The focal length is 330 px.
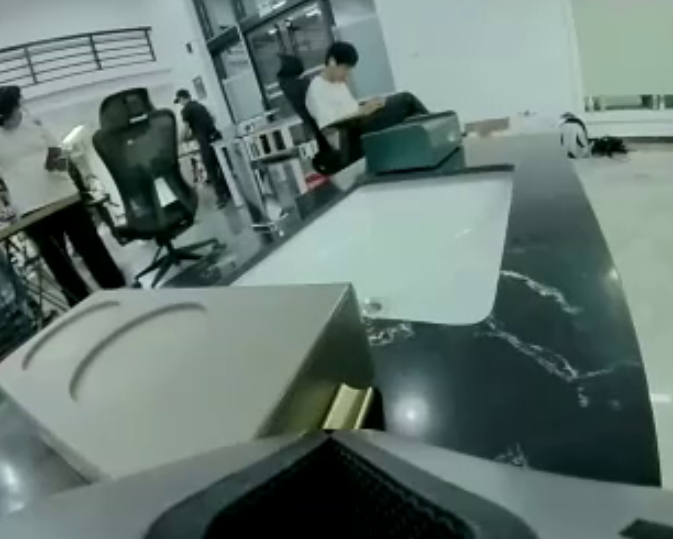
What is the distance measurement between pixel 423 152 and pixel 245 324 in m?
0.533

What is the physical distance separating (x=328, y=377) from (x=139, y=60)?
7388 mm

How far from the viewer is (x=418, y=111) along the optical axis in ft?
6.267

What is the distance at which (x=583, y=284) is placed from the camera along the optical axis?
19.9 cm

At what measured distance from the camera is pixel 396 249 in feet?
1.121

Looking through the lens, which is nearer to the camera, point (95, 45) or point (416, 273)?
point (416, 273)

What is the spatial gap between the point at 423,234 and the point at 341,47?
2.011 m

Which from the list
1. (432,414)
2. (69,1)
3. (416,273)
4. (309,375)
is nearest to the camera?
(309,375)

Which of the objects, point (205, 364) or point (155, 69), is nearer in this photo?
point (205, 364)

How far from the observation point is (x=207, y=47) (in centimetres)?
523.3

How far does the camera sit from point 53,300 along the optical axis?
211.0 cm

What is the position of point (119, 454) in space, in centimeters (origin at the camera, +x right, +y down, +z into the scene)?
(-8.3, 7.2, 10.4)

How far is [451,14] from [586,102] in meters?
1.950

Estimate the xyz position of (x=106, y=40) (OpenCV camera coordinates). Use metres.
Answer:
(-4.150, -4.194, 4.509)

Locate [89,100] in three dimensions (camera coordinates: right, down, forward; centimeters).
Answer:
(-429.5, -297.4, 453.1)

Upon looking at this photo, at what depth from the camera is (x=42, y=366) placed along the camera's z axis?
15.4 centimetres

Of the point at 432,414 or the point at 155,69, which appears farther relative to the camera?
the point at 155,69

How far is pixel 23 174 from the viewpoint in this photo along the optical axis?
142.6 centimetres

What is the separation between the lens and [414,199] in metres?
0.486

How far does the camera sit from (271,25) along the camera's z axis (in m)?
4.715

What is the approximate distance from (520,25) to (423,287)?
455.2 centimetres

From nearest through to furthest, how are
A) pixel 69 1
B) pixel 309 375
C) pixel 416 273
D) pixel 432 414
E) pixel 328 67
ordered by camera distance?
pixel 309 375 < pixel 432 414 < pixel 416 273 < pixel 328 67 < pixel 69 1

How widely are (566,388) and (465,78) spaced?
4.582 m
